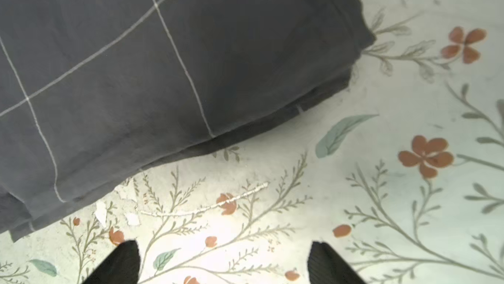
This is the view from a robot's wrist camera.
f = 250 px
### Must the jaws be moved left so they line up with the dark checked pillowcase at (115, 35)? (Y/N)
Y

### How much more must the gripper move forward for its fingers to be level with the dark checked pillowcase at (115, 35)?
2.4 inches

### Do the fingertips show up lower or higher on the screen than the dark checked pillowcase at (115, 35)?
lower

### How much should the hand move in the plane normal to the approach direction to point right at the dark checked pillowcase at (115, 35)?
left: 2.2 inches, up: 2.6 inches

